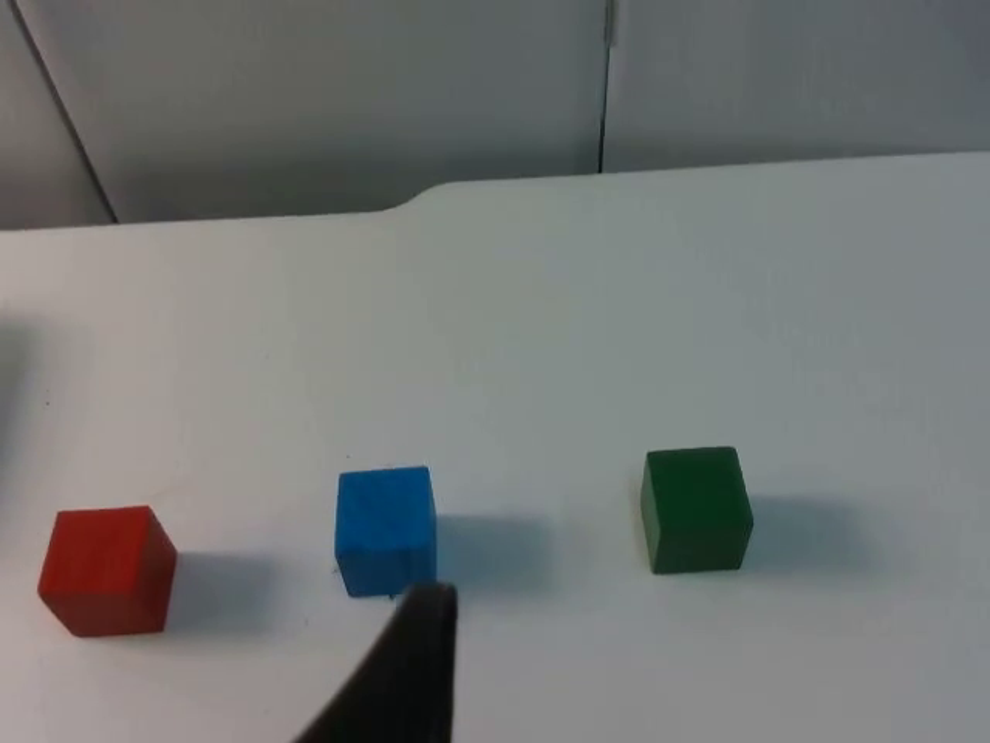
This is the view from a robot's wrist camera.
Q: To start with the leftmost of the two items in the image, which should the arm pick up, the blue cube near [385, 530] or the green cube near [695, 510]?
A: the blue cube
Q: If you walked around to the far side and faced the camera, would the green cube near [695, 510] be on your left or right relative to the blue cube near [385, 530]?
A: left
